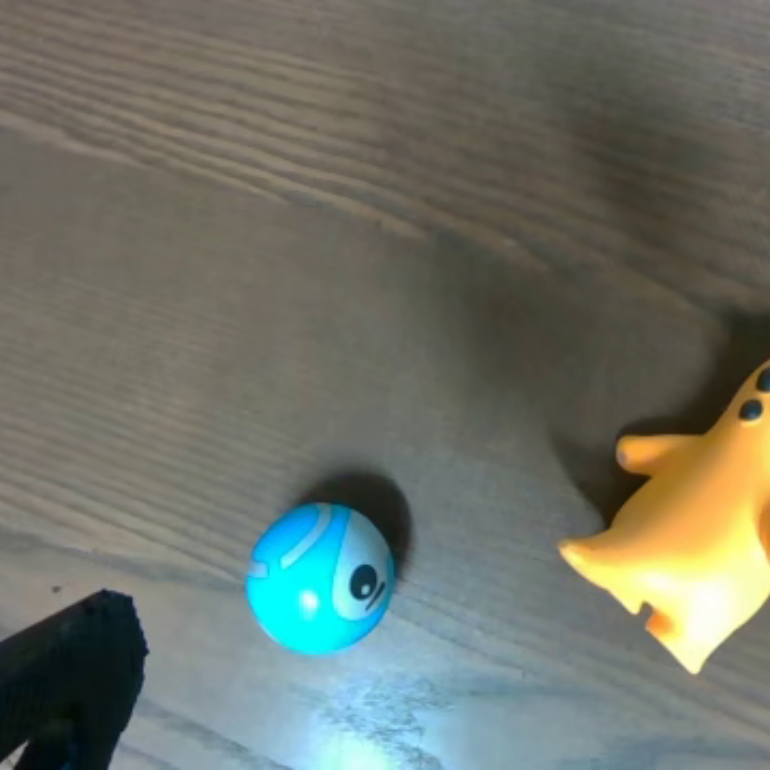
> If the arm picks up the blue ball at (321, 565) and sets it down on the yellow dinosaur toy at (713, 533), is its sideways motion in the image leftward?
no
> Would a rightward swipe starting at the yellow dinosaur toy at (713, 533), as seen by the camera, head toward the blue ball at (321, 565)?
no
